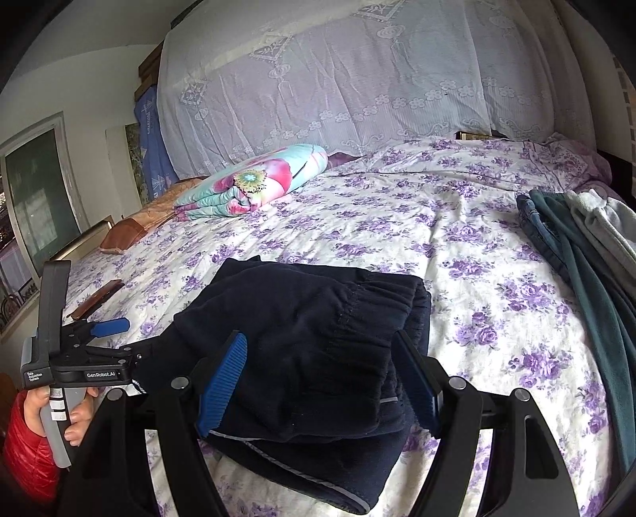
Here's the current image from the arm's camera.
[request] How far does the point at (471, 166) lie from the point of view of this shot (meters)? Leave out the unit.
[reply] 0.497
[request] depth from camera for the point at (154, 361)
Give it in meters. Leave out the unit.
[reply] 0.186
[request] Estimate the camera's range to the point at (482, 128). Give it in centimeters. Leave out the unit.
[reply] 51.4
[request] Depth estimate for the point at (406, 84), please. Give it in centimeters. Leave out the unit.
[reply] 55.4
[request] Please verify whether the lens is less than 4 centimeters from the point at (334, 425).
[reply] nope
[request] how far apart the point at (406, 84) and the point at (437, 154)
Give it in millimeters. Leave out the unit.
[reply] 254
